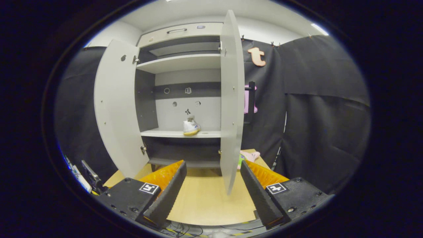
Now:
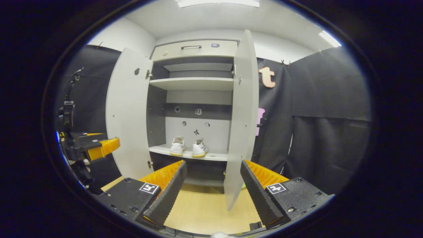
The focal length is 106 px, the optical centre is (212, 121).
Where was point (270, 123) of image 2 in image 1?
[263, 100]
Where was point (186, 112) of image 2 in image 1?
[176, 93]
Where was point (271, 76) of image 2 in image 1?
[261, 55]
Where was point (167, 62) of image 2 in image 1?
[153, 46]
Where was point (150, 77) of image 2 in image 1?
[137, 62]
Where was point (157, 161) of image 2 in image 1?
[150, 146]
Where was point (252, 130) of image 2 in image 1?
[241, 92]
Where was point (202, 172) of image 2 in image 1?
[197, 152]
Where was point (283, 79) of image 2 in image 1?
[273, 59]
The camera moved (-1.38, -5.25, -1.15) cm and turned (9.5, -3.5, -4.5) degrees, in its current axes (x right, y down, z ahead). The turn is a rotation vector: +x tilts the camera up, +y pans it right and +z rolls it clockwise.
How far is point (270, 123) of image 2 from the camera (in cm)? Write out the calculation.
Match in image 1: (263, 100)
Lens distortion: too large to triangulate
Depth by eye ≈ 96.8 cm
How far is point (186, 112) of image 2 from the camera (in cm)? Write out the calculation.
Match in image 1: (176, 93)
Lens distortion: too large to triangulate
Depth by eye ≈ 76.7 cm
